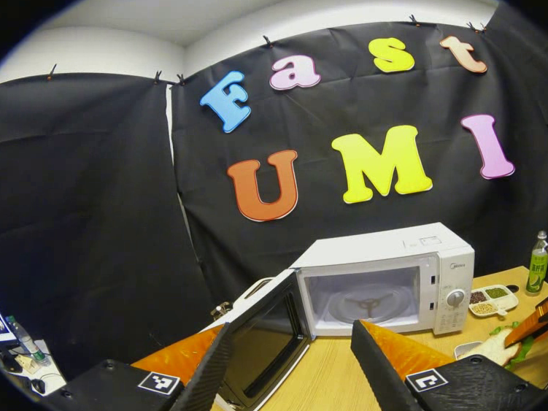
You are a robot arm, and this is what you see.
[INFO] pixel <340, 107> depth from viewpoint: 32.3 inches
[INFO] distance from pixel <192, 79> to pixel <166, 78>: 7.0 inches
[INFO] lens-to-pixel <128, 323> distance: 27.5 inches
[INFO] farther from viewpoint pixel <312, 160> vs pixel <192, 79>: Pixel <192, 79>
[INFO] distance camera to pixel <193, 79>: 40.1 inches
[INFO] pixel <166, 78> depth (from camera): 40.4 inches
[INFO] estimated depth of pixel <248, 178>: 37.2 inches
